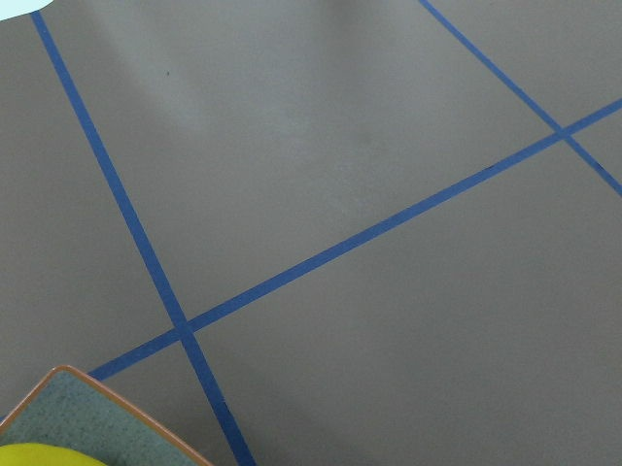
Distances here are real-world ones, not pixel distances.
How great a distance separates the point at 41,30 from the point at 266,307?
38.2 centimetres

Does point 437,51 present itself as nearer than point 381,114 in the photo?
No

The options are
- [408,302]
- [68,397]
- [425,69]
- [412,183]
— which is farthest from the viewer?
[425,69]

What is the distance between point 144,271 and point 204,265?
0.046 meters

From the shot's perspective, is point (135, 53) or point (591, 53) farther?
point (591, 53)

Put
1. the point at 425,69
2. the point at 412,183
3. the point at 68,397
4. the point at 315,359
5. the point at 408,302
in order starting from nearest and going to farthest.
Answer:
the point at 68,397 < the point at 315,359 < the point at 408,302 < the point at 412,183 < the point at 425,69

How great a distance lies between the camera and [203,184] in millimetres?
393

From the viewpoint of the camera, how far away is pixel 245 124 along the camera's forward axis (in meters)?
0.426

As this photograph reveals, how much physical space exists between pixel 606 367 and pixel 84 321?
15.58 inches

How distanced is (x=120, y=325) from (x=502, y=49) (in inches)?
18.72

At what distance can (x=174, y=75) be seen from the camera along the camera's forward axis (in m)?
0.449

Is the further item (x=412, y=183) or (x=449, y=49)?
(x=449, y=49)

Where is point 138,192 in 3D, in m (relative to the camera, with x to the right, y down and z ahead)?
(-0.147, -0.036, 0.385)

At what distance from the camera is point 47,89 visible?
43.0cm

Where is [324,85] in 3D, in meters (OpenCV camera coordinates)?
(0.013, -0.151, 0.456)

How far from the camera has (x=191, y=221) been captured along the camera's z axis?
1.235 ft

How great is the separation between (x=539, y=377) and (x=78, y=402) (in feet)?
1.030

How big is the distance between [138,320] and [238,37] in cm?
31.4

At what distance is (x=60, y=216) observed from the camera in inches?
14.59

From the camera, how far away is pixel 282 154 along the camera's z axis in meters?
0.414

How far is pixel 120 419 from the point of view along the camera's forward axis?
0.836ft

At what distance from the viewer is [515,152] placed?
0.433 meters

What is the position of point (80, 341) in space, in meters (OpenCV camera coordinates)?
(-0.167, 0.077, 0.327)
